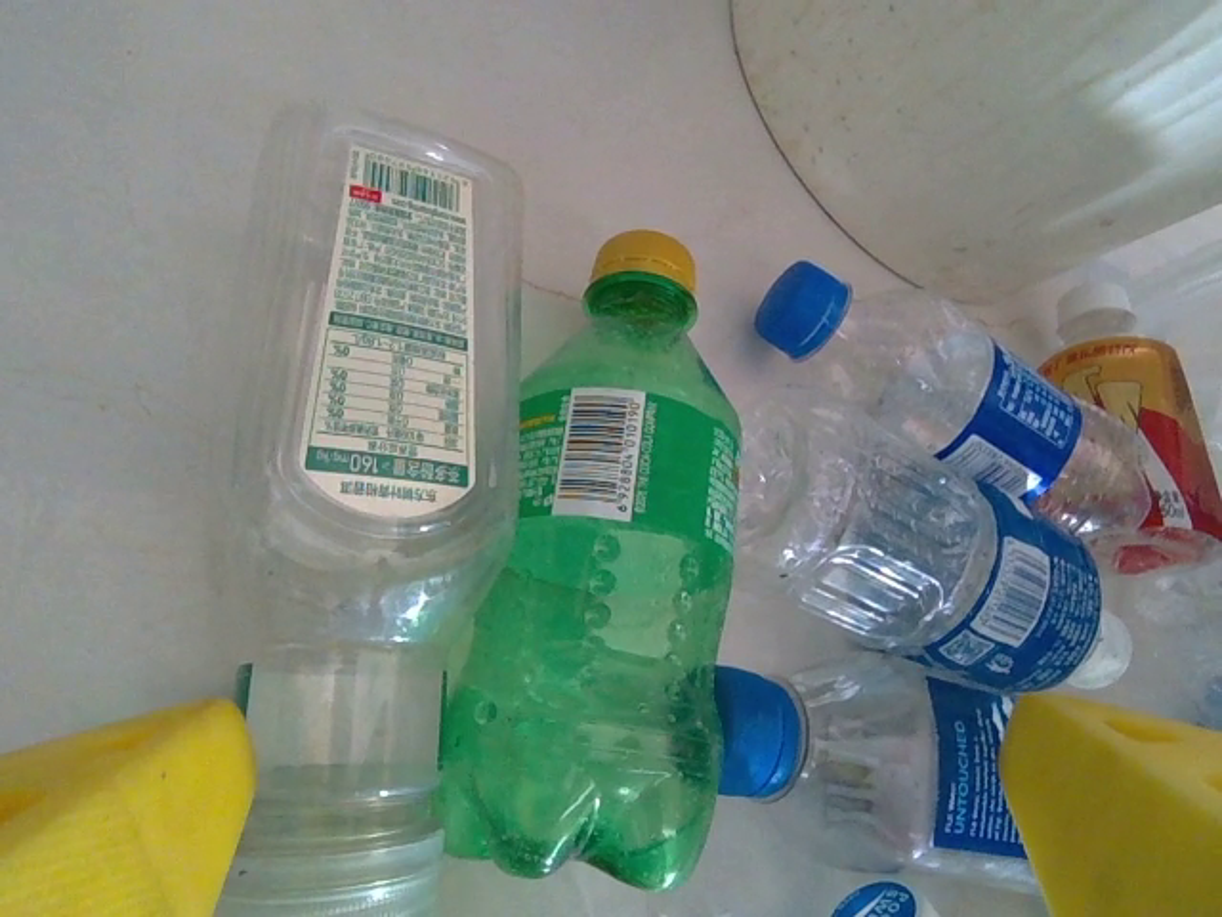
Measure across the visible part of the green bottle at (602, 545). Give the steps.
Physical size ≈ 15.7 cm
Endpoints: (571, 859), (635, 231)
Apparent size = sqrt((635 - 571)^2 + (859 - 231)^2) = 631 px
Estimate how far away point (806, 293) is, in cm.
24.9
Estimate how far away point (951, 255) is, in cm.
31.6
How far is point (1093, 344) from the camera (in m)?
0.327
